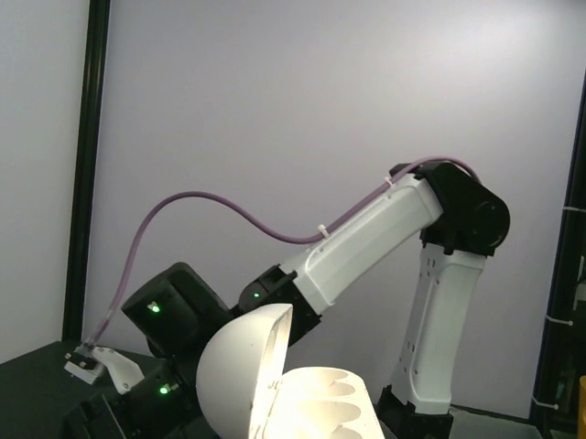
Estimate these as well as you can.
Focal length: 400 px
### Order point (x=334, y=231) and point (x=128, y=338) by distance to the camera: which is closest?
That's point (x=334, y=231).

### What's the camera depth reading for point (x=330, y=165)?
Roughly 823 mm from the viewpoint.

### Distance of point (x=298, y=53) from the lens?
Point (x=298, y=53) sits about 833 mm away.

### Give me the range from the camera to point (x=574, y=142).
Close to 704 mm.

### How far are point (x=128, y=338) and point (x=330, y=165) from each other?
That's roughly 619 mm.

### From point (x=334, y=231), how far is point (x=117, y=220)?
roughly 698 mm

### Depth of point (x=117, y=220) from the viewer?
It's roughly 950 mm from the lens.

### Please give distance of point (x=298, y=53) from point (x=574, y=142).
I'd say 563 mm.

